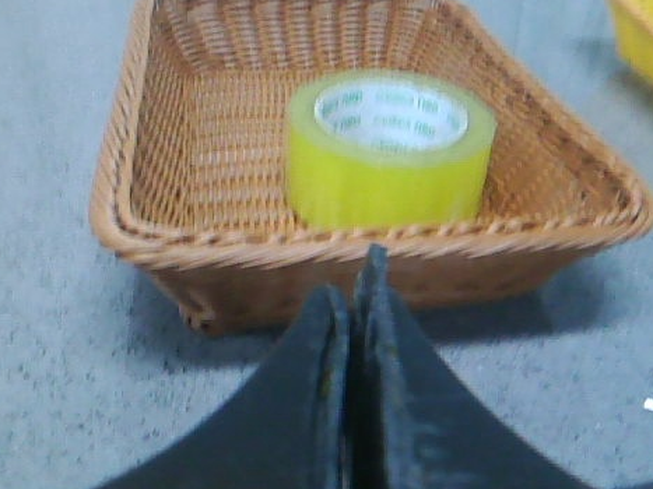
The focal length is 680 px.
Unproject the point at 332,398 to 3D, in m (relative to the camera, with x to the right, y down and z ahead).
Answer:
(0.001, 0.019, 0.087)

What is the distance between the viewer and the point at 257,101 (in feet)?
1.590

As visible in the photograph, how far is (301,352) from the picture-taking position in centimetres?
9.0

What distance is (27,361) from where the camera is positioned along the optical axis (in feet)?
0.968

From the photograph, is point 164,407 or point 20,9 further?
point 20,9

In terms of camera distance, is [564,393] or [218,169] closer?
[564,393]

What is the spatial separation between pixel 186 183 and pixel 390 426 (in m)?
0.331

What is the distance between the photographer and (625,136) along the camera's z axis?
48.3 centimetres

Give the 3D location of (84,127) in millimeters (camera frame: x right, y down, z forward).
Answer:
(-162, -79, 465)

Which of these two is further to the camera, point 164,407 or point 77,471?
point 164,407

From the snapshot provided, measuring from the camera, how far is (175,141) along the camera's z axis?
0.403m

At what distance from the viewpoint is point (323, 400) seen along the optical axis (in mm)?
82

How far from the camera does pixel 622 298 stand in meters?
0.342

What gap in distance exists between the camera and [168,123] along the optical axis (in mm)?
404

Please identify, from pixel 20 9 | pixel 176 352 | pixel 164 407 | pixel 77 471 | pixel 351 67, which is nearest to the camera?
pixel 77 471

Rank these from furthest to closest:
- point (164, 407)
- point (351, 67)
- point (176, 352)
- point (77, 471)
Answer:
point (351, 67)
point (176, 352)
point (164, 407)
point (77, 471)

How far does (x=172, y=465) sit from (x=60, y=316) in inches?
10.78

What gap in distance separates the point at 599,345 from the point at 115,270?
0.232 metres

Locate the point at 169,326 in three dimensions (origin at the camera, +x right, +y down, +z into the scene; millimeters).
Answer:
(-70, 36, 315)

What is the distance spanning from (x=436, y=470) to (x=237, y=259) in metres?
0.194

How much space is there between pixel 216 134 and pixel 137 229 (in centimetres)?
19.9

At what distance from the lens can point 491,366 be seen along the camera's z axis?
303mm

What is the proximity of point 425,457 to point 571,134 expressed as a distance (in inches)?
12.37
